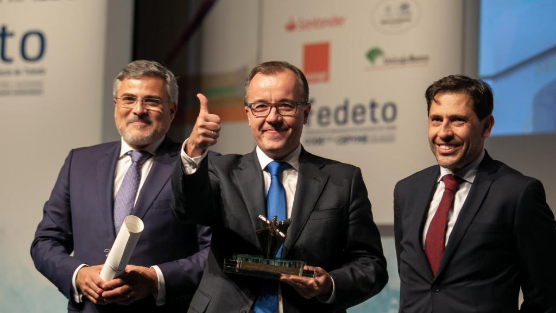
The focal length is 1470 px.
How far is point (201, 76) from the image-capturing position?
14.3 m

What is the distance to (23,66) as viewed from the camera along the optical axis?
12.8 meters

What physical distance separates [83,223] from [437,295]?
2007mm

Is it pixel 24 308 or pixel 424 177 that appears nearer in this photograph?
pixel 424 177

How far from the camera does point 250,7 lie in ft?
45.3

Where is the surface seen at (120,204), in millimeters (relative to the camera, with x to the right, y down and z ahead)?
(-757, 231, 7066)

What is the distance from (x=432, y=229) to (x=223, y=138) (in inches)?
311

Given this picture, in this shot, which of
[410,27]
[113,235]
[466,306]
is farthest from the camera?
[410,27]

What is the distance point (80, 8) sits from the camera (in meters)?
12.6

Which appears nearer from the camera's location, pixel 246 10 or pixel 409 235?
pixel 409 235

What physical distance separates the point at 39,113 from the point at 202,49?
7.57 feet

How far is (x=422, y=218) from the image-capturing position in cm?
613

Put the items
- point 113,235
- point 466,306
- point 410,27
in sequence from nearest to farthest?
1. point 466,306
2. point 113,235
3. point 410,27

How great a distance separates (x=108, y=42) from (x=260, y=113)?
6504 millimetres

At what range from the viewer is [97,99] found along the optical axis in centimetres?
1230

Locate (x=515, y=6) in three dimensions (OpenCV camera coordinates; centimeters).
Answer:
(190, -120, 1174)

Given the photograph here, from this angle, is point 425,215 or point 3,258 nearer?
point 425,215

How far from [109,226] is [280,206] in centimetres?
127

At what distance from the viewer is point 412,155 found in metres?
12.1

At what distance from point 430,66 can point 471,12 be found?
1.81ft

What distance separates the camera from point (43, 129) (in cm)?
1255

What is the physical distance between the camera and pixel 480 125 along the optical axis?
6.09 meters

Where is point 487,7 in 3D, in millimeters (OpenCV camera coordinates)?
(1705, -1209, 11953)
